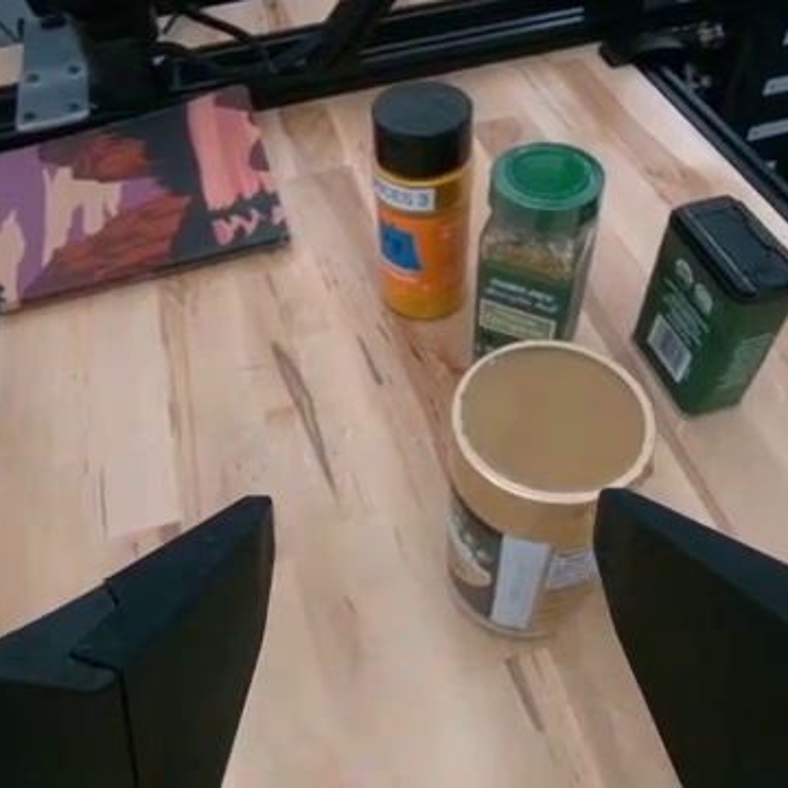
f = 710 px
- Does a band rising from the image's bottom edge touch the green-lidded jar at (546,176) before it touches the tan-lidded jar at (552,408)?
- no
- Would pulling the green-lidded jar at (546,176) toward the black lid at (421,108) mean dragging it to the left in the image?
- yes
- If a divider were set up midway between the green-lidded jar at (546,176) and the black lid, which compartment would the green-lidded jar at (546,176) end up in, from the camera's view: right or left?
- right
